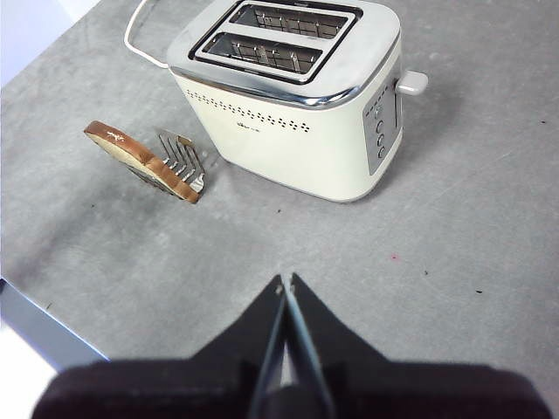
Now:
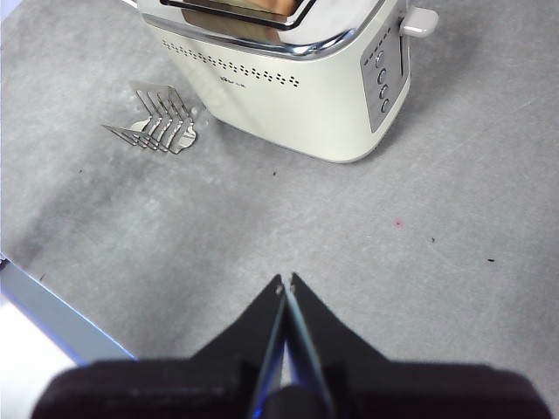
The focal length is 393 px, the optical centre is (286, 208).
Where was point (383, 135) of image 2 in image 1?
[379, 179]
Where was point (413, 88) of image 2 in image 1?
[405, 139]
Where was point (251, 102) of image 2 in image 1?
[263, 145]
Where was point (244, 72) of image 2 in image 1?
[261, 119]
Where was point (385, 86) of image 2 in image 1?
[382, 136]
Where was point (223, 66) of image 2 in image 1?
[241, 113]
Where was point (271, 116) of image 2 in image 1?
[280, 158]
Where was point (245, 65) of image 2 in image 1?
[262, 113]
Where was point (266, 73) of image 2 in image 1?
[281, 120]
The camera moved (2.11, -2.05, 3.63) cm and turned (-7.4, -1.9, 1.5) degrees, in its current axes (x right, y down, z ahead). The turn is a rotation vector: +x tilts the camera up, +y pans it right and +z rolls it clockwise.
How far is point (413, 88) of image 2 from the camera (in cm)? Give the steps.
Same point in image 1: (405, 139)
Lens distortion: small
With the camera's turn undone = (405, 139) rotated by (7.4, 1.9, -1.5) degrees = (421, 81)
Shift in x = 421 − 413 = 8 px, too small to triangulate
Estimated depth ≈ 47.0 cm
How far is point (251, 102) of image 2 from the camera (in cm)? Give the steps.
Same point in image 1: (263, 145)
Lens distortion: small
With the camera's turn undone = (263, 145) rotated by (7.4, 1.9, -1.5) degrees = (273, 92)
Shift in x = 273 − 251 = 22 px
Pixels from centre = 273 − 286 = -13 px
Depth = (focal length × move right − pixels from centre × move ahead) ÷ shift = (393 × 2.11 − (-13) × 3.63) ÷ 22 = (829.23 − (-47.19)) ÷ 22 = 876.42 ÷ 22 = 39.8 cm
